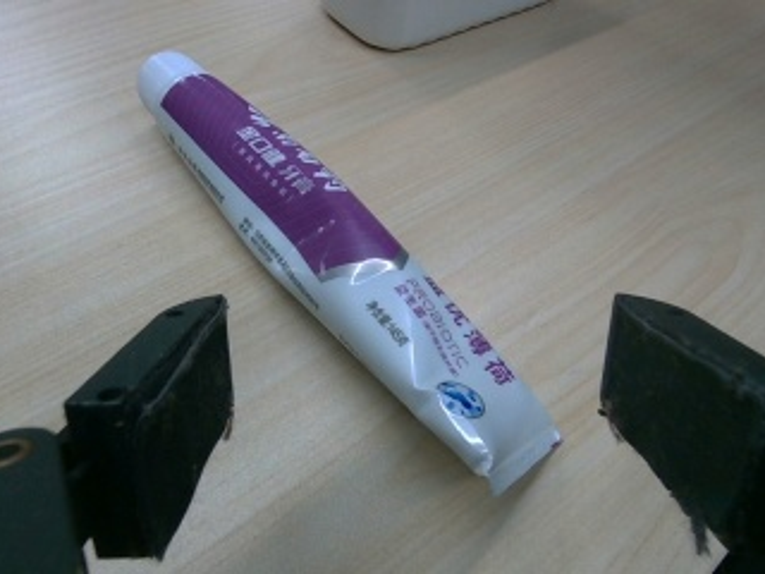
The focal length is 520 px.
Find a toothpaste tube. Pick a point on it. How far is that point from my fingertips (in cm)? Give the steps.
Where the fingertips would meet: pixel (422, 321), depth ≈ 11.4 cm
Toothpaste tube: pixel (311, 233), depth ≈ 15.8 cm
Forward = object depth − fingertip depth = 15.8 − 11.4 = 4.4 cm
Right of the fingertips ≈ -3.0 cm
Down from the fingertips ≈ -2.4 cm
Straight-line distance = √(forward² + right² + down²) = √(4.4² + (-3.0)² + (-2.4)²) = 5.8 cm
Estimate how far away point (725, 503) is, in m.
0.069
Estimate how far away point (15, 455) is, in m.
0.061
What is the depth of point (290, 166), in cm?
17.0
